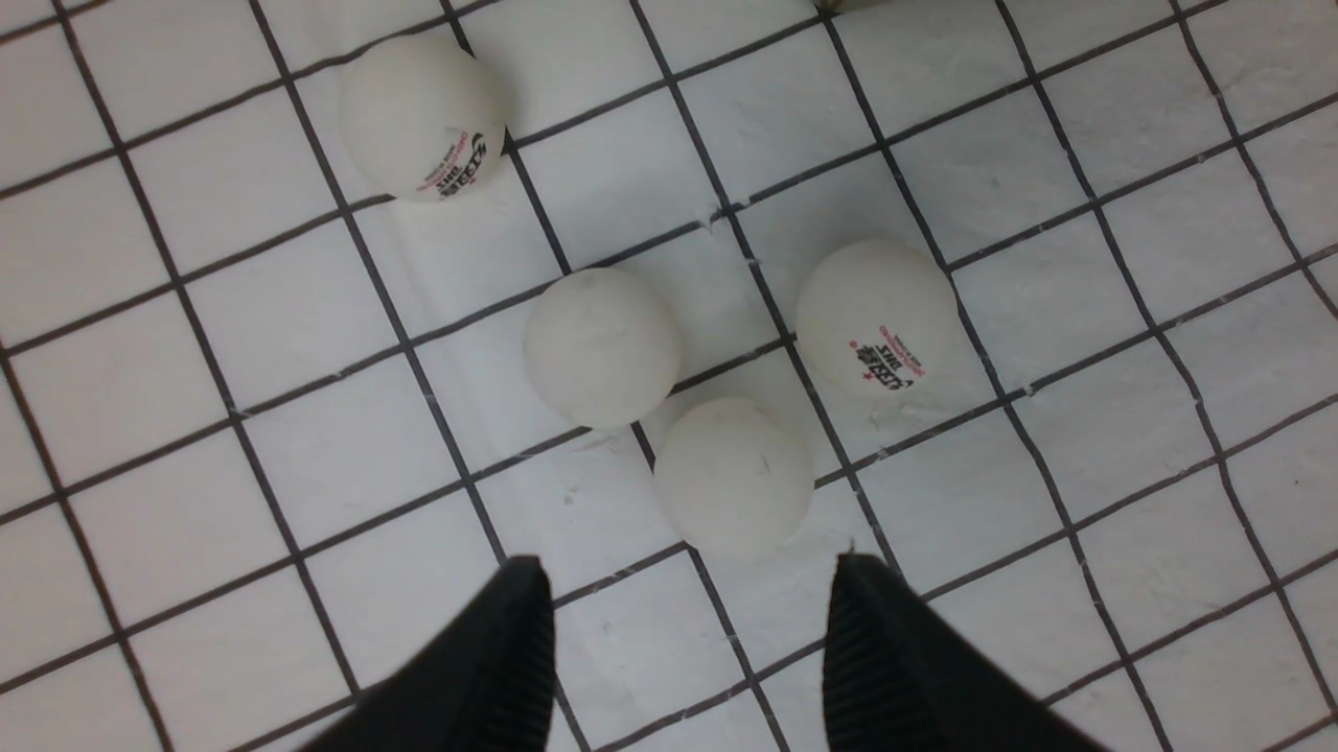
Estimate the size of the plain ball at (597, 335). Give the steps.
True size ≈ 3.8 cm
Endpoints: (577, 273), (627, 423)
Size in the image = sqrt((627 - 577)^2 + (423 - 273)^2) = 158 px
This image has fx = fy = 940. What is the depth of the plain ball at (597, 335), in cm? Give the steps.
Distance = focal length * true size / size in the image = 940 * 3.8 / 158 = 22.6 cm
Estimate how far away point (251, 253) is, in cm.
25.0
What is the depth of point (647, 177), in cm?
26.1
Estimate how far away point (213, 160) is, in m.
0.252
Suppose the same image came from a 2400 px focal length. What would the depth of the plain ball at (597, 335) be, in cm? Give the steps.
Distance = focal length * true size / size in the image = 2400 * 3.8 / 158 = 57.7 cm
